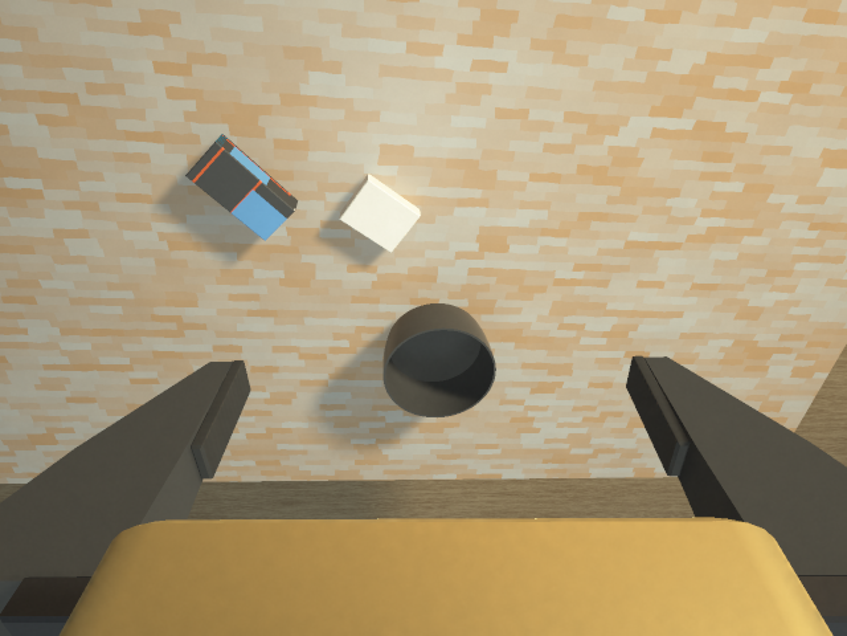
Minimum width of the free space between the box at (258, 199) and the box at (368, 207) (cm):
4
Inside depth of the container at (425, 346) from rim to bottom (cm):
5
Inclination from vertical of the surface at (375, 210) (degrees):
90
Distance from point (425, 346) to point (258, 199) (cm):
21
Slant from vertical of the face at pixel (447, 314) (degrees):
5
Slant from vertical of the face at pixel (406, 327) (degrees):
3
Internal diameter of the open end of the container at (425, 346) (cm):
10
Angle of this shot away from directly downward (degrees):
33
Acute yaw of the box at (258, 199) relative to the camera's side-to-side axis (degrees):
47
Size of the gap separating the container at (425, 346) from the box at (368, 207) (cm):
7
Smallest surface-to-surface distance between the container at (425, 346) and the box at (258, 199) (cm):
14
